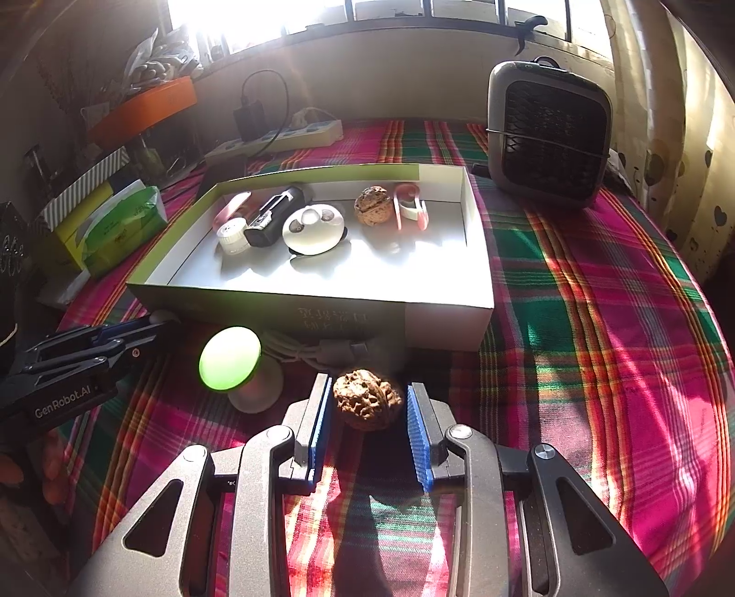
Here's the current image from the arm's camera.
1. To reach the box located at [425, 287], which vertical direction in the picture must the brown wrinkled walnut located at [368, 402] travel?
Up.
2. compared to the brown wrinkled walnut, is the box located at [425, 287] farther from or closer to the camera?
Farther.
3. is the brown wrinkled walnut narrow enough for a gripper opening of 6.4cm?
Yep.
